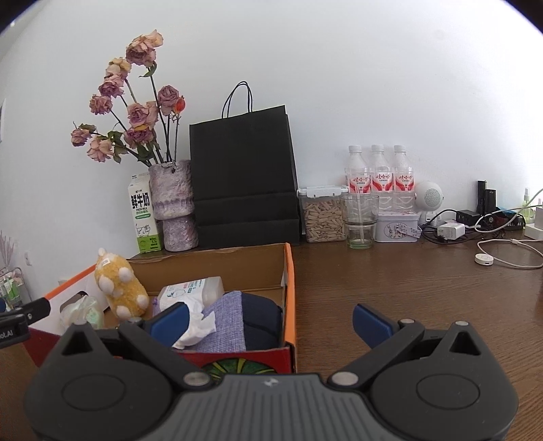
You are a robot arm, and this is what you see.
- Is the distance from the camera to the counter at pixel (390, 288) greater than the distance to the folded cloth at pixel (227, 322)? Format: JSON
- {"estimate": true}
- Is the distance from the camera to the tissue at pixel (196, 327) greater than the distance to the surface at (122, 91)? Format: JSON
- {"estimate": false}
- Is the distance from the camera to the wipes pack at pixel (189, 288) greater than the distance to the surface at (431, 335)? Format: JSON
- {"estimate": true}
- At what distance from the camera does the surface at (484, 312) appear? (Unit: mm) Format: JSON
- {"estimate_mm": 223}
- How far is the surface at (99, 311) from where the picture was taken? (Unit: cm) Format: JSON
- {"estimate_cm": 26.6}
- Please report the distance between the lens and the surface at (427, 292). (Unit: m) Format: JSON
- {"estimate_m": 0.304}
